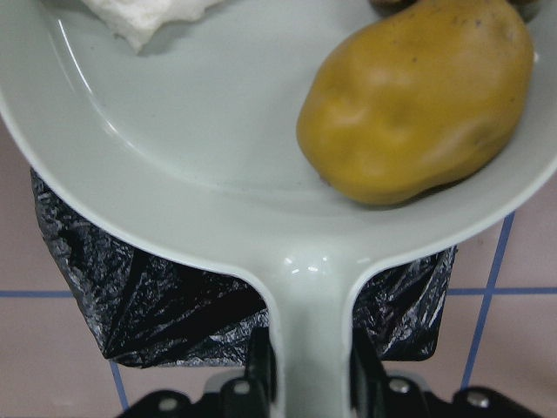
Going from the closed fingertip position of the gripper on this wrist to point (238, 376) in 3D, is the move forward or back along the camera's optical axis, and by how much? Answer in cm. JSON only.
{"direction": "back", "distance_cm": 3.2}

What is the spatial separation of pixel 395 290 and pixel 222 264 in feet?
0.820

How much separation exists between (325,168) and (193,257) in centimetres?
6.0

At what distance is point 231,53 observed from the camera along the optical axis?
17.4 centimetres

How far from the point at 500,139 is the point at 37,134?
15.8cm

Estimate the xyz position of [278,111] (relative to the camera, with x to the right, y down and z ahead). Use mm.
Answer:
(-1, -44, 180)

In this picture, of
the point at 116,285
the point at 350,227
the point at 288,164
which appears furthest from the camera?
the point at 116,285

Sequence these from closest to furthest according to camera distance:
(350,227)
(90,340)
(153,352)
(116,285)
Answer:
(350,227)
(116,285)
(153,352)
(90,340)

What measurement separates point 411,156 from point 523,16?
83mm

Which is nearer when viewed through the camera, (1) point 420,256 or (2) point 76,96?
(1) point 420,256

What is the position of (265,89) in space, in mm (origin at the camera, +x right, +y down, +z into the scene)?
(-6, -53, 178)

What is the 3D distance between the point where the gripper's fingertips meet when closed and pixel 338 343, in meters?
0.031

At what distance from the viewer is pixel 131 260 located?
1.157ft

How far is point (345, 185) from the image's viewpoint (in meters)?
0.153

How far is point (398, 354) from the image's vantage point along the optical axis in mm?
368

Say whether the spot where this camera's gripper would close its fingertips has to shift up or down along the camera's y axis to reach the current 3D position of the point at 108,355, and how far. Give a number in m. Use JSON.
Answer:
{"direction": "down", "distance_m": 0.083}

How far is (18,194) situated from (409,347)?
43.0 cm

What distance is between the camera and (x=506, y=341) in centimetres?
50.9

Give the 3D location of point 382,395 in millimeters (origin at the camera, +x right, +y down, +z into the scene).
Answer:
(28, 51, 110)

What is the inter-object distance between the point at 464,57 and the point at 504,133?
3.0cm

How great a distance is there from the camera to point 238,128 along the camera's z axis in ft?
0.596

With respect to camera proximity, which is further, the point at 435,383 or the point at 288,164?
the point at 435,383

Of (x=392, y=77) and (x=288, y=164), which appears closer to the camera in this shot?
(x=392, y=77)

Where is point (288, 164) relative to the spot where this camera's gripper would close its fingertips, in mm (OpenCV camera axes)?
(-8, -78, 22)

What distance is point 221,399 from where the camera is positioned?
11.0 cm

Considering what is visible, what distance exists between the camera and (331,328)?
13.6 cm

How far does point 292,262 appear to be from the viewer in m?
0.149
